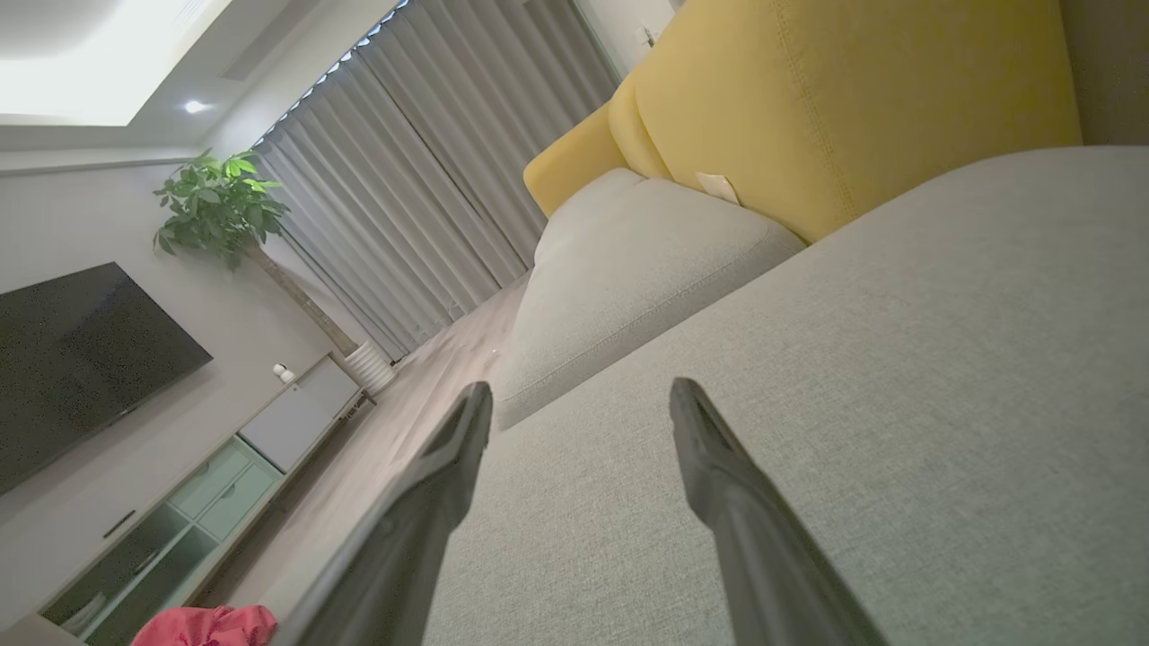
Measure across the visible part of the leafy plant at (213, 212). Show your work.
Actual size ≈ 76.9 cm
Opposite edges: (166, 252), (256, 177)
Size in pixels = sqrt((256 - 166)^2 + (252 - 177)^2) = 117 px
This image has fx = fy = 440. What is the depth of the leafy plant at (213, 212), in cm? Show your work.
Distance from the camera = focal length * actual size / size in pixels = 440 * 76.9 / 117 = 289.2 cm
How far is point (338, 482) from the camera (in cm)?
219.6
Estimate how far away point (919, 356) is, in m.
0.246
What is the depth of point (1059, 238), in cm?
25.4
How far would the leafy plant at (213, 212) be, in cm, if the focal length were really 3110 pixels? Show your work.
Distance from the camera = focal length * actual size / size in pixels = 3110 * 76.9 / 117 = 2044.1 cm
